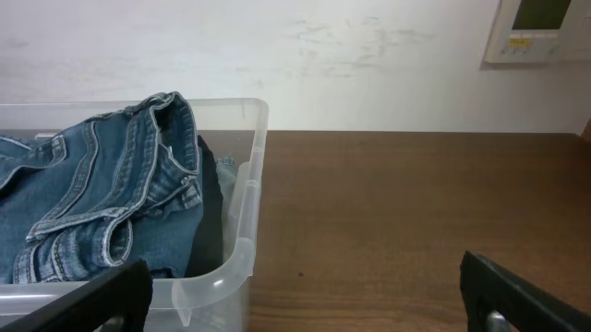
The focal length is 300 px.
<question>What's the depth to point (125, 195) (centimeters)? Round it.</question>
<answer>About 25 cm from the camera.</answer>
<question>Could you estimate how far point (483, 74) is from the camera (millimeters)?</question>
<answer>About 563 mm from the camera.</answer>
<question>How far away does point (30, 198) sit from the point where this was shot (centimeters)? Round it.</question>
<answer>Point (30, 198) sits about 24 cm away.</answer>
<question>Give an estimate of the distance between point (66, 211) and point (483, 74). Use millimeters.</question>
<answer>Just about 665 mm.</answer>
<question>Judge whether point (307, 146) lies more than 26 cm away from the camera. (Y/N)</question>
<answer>Y</answer>
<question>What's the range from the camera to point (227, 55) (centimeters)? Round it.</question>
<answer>Somewhere near 56 cm.</answer>
